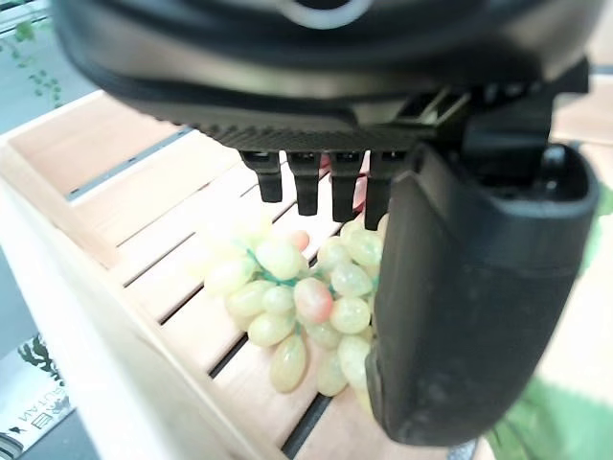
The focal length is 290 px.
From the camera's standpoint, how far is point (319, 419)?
141 mm

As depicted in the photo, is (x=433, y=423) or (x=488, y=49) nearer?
(x=488, y=49)

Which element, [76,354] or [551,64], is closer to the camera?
[551,64]

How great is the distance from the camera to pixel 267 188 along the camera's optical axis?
13.3 centimetres

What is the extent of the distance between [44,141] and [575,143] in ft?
1.376

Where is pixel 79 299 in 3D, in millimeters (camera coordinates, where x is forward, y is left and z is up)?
(89, 73, -18)

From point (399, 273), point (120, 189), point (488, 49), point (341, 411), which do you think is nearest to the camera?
point (488, 49)

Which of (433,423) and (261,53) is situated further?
(433,423)

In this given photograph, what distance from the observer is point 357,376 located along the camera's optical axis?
13.4 cm

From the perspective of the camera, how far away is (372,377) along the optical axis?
0.264 ft

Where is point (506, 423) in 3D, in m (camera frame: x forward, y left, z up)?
(0.115, -0.073, -0.072)

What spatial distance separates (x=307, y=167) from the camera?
0.117 m

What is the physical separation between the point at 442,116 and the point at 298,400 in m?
0.144

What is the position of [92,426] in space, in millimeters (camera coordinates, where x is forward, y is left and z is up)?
(57, 45, -37)

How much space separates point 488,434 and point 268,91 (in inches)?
5.65

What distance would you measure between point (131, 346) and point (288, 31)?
98 millimetres

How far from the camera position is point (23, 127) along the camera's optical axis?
218 mm

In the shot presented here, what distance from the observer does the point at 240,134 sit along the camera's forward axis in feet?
0.234

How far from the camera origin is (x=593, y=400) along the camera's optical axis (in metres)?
0.112

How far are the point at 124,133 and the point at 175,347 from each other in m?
0.203

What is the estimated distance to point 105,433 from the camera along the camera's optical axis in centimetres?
5.6

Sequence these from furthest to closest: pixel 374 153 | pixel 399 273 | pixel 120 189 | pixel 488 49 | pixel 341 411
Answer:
pixel 120 189 > pixel 341 411 > pixel 374 153 > pixel 399 273 > pixel 488 49

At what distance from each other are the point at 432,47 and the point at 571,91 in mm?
24
